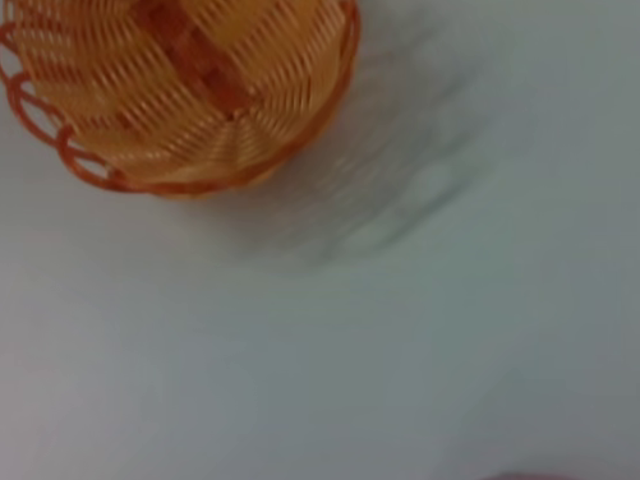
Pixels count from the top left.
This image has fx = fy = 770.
How long would a straight line from point (185, 390) to point (40, 155) be? (Unit: centimetres) Digits only.
Answer:
12.2
Let me know how far beyond point (484, 121) point (40, 155) sits along the viewing direction. (Unit: centimetres) Digits only.
Answer:
4.5
What's the as-the-crow-flies distance from point (484, 121) to point (313, 234)? (Unit: centimetres) Digits only.
Answer:
7.3
From where this photo was taken, how far away is point (185, 390)? (Unit: centimetres) Digits only.
Answer:
26.3
Guess how far point (498, 450) is from the lens. (Unit: centimetres) Digits only.
Answer:
22.9
How far do you reckon point (546, 10) is from point (498, 450)? (Unit: centimetres) Digits only.
Answer:
16.1
